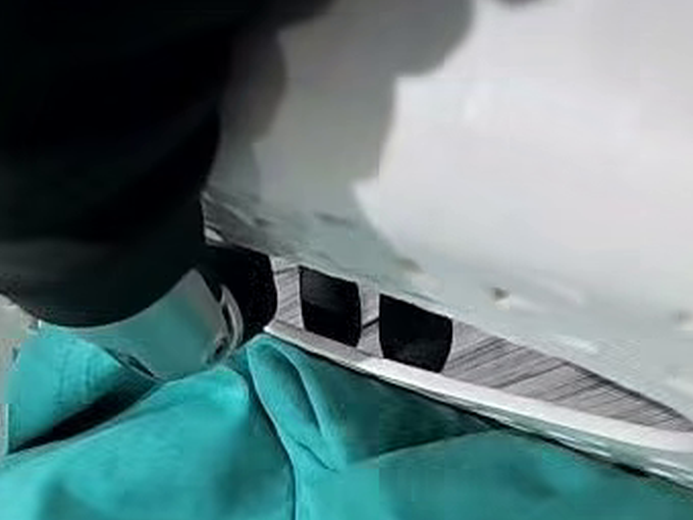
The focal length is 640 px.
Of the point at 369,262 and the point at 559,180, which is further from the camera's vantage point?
the point at 369,262

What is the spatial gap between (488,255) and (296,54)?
0.094ft

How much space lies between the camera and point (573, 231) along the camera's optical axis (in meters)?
0.058

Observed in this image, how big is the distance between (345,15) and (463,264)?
2.7 cm

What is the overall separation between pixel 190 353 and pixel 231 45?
4.7 centimetres

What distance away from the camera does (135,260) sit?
74mm

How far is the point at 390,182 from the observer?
66mm

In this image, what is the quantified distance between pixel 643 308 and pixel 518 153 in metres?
0.018

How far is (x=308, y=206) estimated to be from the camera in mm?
72

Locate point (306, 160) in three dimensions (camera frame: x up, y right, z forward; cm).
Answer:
(1.0, -0.4, 7.0)

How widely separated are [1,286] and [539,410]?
8.3 cm

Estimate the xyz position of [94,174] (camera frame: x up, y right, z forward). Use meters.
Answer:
(0.008, -0.024, 0.064)

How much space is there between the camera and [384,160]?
0.215 ft

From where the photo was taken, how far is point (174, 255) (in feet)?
0.257

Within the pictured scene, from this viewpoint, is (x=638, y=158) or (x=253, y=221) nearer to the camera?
(x=638, y=158)

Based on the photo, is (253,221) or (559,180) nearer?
(559,180)

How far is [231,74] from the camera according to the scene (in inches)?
2.85

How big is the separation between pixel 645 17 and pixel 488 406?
0.248ft

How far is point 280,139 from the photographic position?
71 mm

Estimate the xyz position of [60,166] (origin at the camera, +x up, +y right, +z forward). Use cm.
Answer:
(0.9, -2.7, 6.2)

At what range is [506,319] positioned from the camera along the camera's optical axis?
3.09 inches
